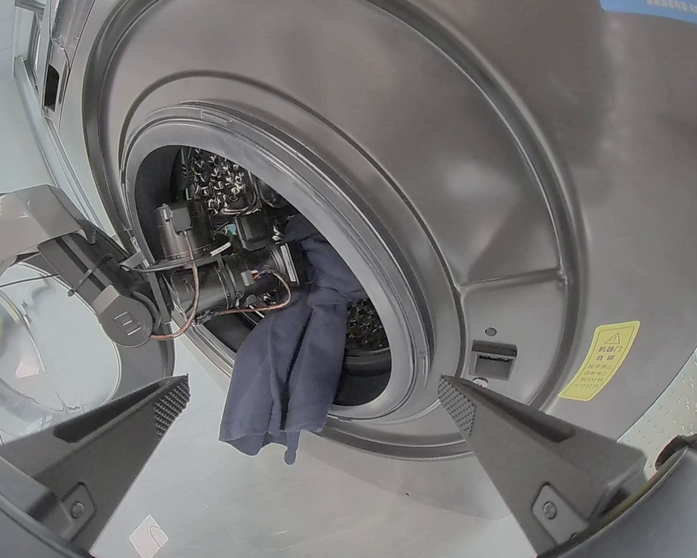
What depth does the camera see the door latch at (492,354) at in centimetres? 13
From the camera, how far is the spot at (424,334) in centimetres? 13
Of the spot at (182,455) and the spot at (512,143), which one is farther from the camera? spot at (182,455)
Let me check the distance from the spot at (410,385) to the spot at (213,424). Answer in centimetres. 67
